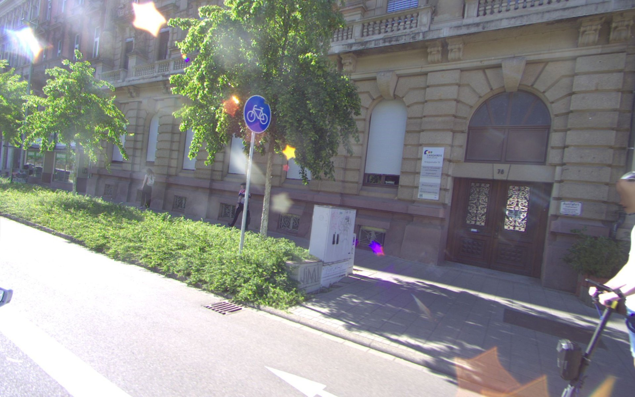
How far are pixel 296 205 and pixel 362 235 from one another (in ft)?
9.55

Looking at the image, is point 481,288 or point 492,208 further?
point 492,208

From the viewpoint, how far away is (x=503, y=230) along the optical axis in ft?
30.1

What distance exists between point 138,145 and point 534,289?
19221mm

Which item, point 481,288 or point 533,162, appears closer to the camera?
point 481,288

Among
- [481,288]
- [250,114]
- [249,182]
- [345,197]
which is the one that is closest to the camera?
[250,114]

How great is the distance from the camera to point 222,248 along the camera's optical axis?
6.41 m

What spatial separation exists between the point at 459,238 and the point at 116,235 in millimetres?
9043

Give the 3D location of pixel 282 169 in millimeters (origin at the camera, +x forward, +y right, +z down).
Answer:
(12818, -1442, -1414)

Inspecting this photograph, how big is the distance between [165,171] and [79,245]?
377 inches

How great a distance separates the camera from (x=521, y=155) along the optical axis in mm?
8805

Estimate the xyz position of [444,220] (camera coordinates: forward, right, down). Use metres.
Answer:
(9.55, 3.68, 0.38)

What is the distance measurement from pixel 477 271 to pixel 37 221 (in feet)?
40.1

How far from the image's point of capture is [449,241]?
988 cm

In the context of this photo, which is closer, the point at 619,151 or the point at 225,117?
the point at 225,117

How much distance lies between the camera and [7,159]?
29920 millimetres

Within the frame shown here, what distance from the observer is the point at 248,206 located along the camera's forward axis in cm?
1236

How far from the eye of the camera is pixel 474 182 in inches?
378

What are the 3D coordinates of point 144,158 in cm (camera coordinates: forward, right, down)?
(1824, -975, -264)

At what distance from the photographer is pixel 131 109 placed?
1848cm

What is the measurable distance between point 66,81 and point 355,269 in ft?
41.9

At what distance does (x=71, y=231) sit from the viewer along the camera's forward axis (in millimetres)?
7891

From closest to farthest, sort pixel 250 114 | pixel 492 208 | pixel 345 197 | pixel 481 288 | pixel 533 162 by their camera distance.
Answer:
pixel 250 114, pixel 481 288, pixel 533 162, pixel 492 208, pixel 345 197
